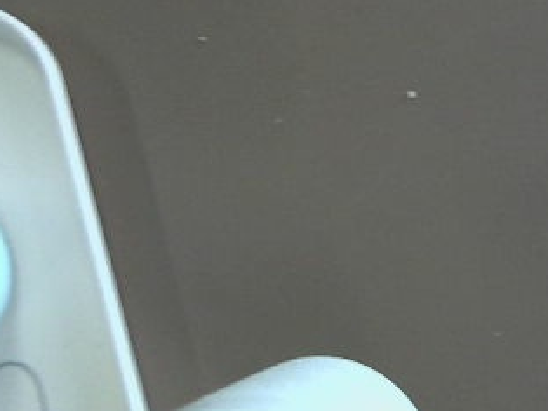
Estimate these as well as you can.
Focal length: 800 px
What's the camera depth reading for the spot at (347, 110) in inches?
10.3
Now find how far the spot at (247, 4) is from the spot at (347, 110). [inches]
1.9
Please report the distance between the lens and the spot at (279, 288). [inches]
10.7
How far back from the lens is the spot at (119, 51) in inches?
11.1
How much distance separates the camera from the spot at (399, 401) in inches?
9.8
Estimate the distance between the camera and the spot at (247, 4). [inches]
10.6
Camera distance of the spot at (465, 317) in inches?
10.1
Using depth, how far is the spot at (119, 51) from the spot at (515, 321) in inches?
6.3
